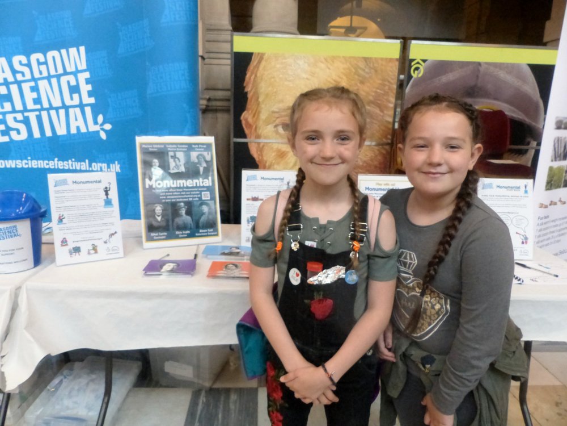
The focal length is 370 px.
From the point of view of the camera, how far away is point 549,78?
7.52ft

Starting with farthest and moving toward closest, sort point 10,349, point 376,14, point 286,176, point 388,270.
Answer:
point 376,14 → point 286,176 → point 10,349 → point 388,270

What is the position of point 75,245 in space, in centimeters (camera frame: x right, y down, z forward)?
(-74, 11, 132)

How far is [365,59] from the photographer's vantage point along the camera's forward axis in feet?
7.27

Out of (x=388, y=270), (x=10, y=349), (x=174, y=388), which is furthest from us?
(x=174, y=388)

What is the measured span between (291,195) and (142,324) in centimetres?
71

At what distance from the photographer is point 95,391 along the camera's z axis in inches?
66.2

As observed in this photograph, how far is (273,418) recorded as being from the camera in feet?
3.48

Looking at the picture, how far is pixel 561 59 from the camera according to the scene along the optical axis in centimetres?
218

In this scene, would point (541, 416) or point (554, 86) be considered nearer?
point (541, 416)

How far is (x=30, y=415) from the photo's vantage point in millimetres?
1559

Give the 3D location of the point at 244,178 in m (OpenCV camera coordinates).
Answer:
(-0.16, -0.14, 1.53)

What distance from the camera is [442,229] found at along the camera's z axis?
2.95 feet

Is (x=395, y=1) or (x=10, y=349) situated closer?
(x=10, y=349)

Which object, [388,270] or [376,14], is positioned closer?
[388,270]

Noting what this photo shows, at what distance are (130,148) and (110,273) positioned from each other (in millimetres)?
750

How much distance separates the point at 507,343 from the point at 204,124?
2.60 metres

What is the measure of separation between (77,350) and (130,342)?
1011 millimetres

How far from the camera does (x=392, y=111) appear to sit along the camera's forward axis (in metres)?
2.32

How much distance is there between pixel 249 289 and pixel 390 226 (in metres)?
0.43

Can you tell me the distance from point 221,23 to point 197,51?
4.59ft

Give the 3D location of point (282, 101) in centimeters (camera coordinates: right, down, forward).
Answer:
(-1, -69, 228)

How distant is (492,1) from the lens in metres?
5.11
